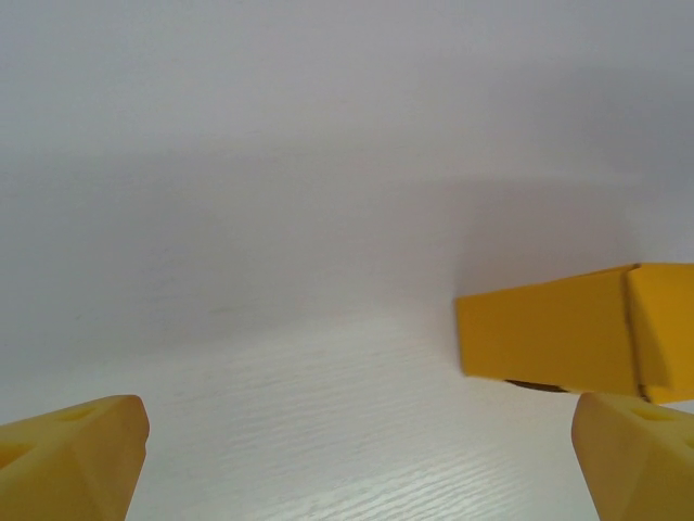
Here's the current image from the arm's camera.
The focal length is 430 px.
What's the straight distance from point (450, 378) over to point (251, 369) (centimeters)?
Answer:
10.2
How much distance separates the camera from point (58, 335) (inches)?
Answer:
6.7
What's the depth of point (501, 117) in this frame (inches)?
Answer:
10.4
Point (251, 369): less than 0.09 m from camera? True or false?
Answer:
false
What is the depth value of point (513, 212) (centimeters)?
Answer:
25.3
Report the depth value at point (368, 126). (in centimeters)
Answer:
23.3
